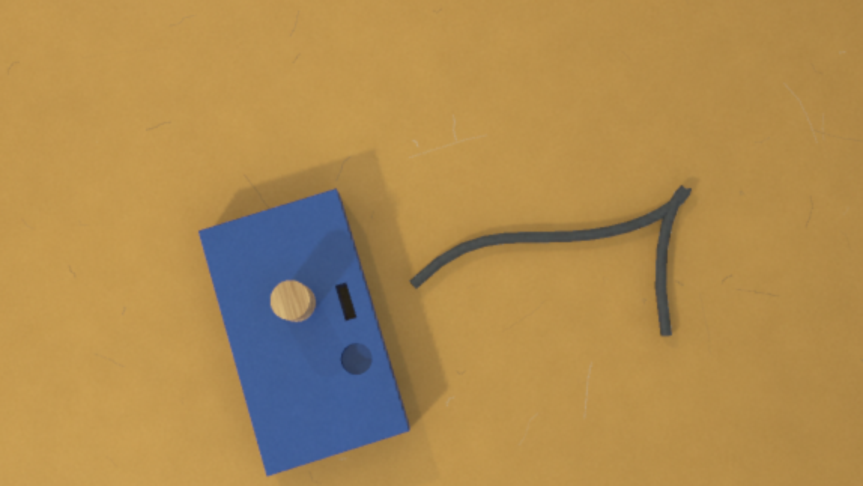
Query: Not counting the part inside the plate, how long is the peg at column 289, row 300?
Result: about 25 mm
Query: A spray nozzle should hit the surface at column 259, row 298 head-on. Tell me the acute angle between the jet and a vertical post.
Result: about 0°
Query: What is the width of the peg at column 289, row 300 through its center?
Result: about 20 mm
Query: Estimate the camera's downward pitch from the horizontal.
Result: about 83°
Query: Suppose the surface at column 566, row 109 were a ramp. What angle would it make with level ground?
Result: about 0°
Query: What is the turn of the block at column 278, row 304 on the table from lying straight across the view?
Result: about 73°
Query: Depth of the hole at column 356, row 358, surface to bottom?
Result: about 8 mm
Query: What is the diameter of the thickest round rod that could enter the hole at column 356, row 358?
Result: about 17 mm
